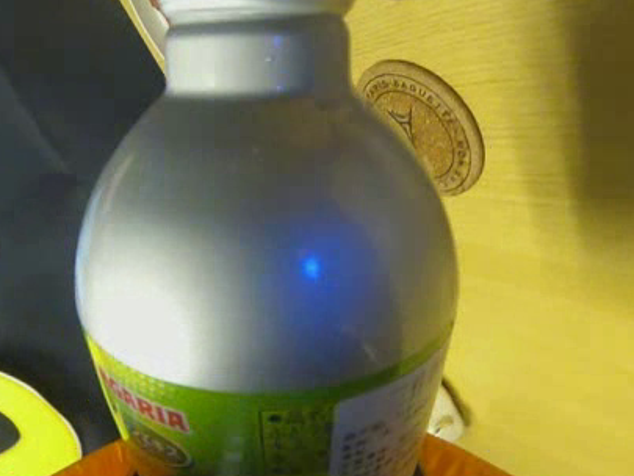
- Looking at this photo, is the small round brown coaster located at [425, 122] or the silver bottle located at [265, 243] farther from where the picture was taken?
- the small round brown coaster
- Estimate the distance from the camera to the point at [528, 2].
- about 201 millimetres
- Guess how far the point at [500, 260] is from the lens.
- about 348 millimetres
- Depth ordering question: the point at [285, 447] in front of the point at [558, 33] relative to the camera?
- yes
- Distance of the point at [326, 213] from the lens?
- about 70 millimetres
- Distance from camera to the point at [456, 152]: does it exceed 100 millimetres?
- yes
- Less than 300 millimetres between the lens and the point at [35, 209]?
- no
- need distance the small round brown coaster located at [425, 122] to the point at [558, 33]
- about 117 millimetres
